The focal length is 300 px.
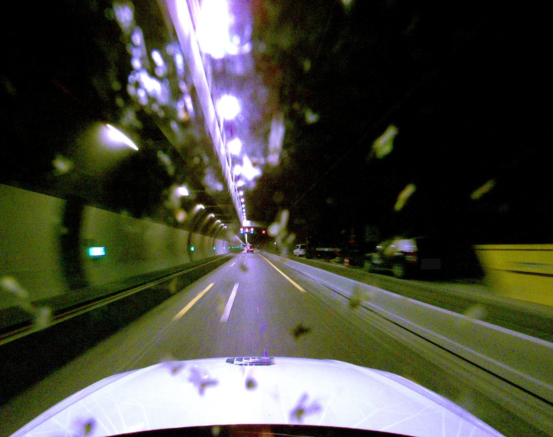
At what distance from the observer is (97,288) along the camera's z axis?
31.9 ft

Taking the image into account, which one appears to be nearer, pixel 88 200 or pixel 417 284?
pixel 88 200

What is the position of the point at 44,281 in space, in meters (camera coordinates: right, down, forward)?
(-6.81, 1.80, 7.87)

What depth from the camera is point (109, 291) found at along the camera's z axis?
944 centimetres

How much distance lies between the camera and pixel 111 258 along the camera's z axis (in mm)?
12235

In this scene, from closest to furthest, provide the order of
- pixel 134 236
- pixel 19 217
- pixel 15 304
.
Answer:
pixel 15 304
pixel 19 217
pixel 134 236

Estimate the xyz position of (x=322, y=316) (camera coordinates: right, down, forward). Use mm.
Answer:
(994, 2119, 6461)

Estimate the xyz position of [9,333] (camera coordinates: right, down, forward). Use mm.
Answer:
(-4911, 2065, 4789)

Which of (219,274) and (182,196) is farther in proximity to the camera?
(182,196)

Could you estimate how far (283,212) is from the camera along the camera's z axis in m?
51.6

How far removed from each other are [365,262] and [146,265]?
12.7m

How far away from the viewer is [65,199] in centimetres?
899

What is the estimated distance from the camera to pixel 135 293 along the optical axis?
9446mm

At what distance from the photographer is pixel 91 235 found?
10.8 m

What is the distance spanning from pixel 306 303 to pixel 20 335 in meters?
6.23

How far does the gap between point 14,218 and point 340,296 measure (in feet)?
30.6

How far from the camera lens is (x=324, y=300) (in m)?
8.26

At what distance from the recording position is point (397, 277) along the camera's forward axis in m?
14.1

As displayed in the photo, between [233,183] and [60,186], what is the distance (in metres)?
15.2

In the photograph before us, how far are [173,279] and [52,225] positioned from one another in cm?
607

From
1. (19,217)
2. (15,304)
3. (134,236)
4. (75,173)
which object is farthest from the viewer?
(134,236)

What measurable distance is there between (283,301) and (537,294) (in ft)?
21.0

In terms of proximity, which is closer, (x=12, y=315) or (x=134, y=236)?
(x=12, y=315)
